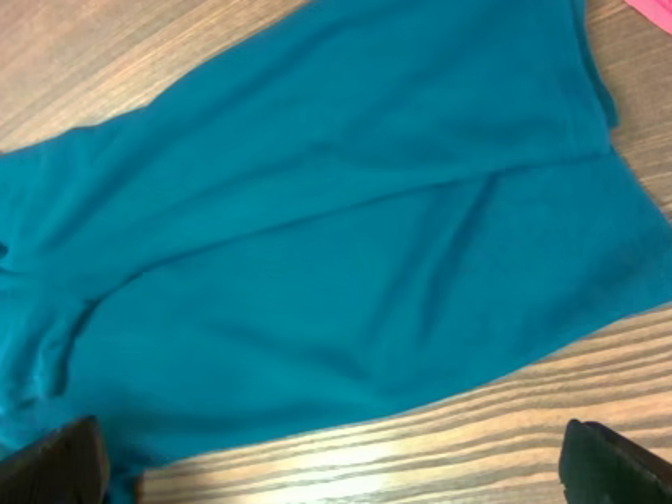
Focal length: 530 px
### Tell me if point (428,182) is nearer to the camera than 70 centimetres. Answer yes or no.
Yes.

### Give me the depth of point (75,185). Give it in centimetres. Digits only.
48.0

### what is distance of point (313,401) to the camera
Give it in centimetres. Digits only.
40.4

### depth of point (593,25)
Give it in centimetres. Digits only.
32.0

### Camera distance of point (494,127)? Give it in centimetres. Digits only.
34.0

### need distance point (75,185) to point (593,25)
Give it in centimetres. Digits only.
43.5

